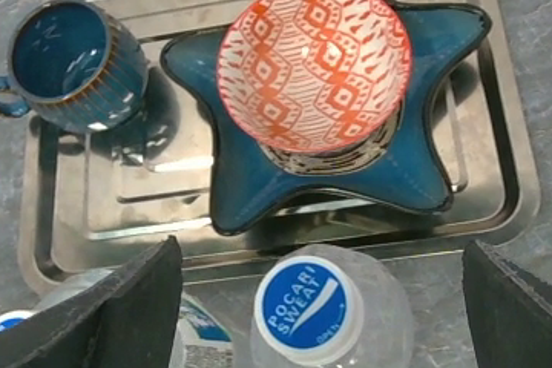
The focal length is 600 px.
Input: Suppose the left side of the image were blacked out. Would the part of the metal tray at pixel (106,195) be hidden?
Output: Yes.
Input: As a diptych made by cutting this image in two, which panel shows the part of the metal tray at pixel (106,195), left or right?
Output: Left.
